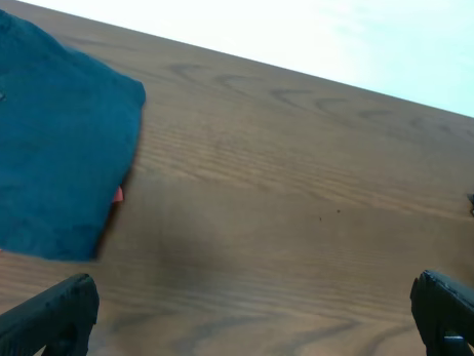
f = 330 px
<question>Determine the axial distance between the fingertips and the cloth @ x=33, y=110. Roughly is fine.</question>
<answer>28 centimetres</answer>
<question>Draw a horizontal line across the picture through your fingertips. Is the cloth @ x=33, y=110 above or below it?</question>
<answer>Above</answer>
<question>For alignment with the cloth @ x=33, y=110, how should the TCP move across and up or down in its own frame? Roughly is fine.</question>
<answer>Left by 24 centimetres and down by 3 centimetres</answer>
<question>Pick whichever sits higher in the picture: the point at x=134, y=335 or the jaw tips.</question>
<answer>The jaw tips</answer>
